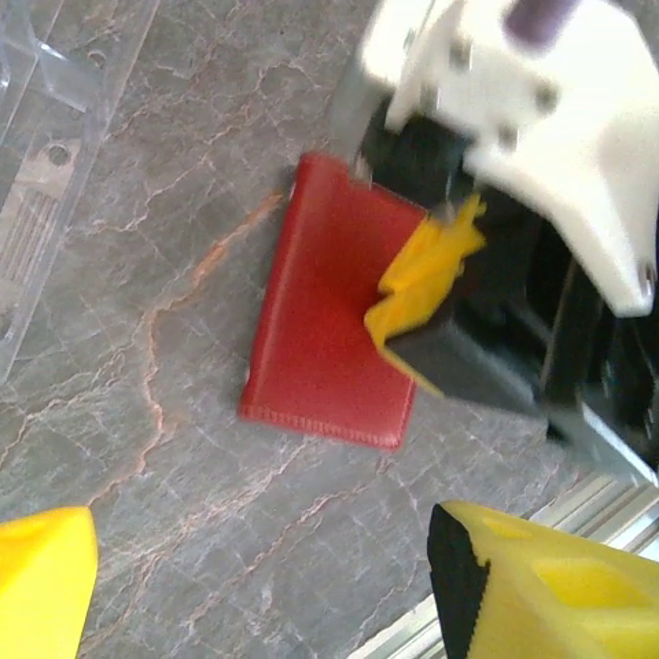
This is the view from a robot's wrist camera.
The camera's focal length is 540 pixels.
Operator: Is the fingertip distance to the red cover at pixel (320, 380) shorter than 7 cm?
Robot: No.
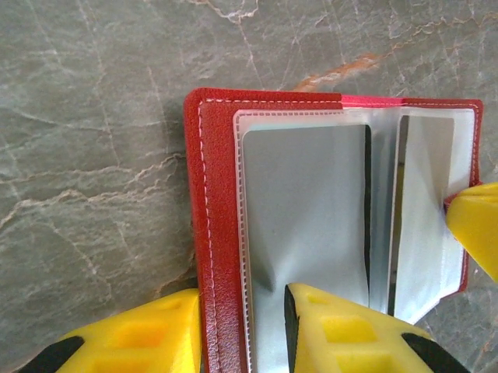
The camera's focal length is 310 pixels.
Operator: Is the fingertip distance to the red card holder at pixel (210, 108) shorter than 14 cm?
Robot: Yes.
